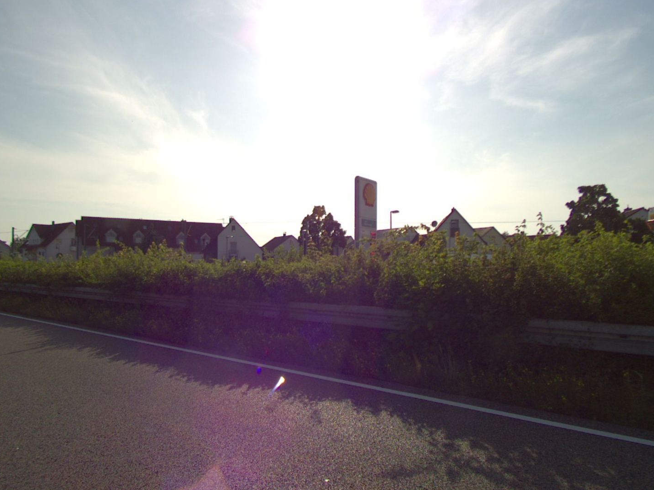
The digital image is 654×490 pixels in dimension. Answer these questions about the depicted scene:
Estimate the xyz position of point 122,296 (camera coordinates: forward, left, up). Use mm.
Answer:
(10458, 4864, -1187)

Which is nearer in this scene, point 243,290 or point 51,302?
point 243,290

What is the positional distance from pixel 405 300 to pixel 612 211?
169 ft

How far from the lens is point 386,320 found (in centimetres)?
647

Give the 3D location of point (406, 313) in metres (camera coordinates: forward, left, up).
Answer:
(6.27, -1.05, -0.90)

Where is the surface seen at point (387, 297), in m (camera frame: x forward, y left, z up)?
(6.43, -0.83, -0.71)

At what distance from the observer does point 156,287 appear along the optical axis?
31.1 feet

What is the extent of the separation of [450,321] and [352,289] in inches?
66.3

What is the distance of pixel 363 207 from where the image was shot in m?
27.4

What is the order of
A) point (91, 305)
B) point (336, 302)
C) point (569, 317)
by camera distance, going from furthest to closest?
point (91, 305)
point (336, 302)
point (569, 317)

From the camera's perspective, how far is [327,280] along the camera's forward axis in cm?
763

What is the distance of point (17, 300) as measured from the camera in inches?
551

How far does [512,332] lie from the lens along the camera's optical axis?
17.8ft

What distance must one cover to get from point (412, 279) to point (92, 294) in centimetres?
890

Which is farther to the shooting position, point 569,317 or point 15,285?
point 15,285

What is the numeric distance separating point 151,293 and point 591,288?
8.11 meters

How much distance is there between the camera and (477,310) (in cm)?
574

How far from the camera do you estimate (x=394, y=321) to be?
6.41 meters

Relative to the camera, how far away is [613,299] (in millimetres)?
5116

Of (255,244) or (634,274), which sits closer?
(634,274)

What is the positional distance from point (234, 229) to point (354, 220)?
1978 inches

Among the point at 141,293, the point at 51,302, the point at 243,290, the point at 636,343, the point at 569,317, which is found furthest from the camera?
the point at 51,302

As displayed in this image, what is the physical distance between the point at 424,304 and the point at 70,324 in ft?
28.4
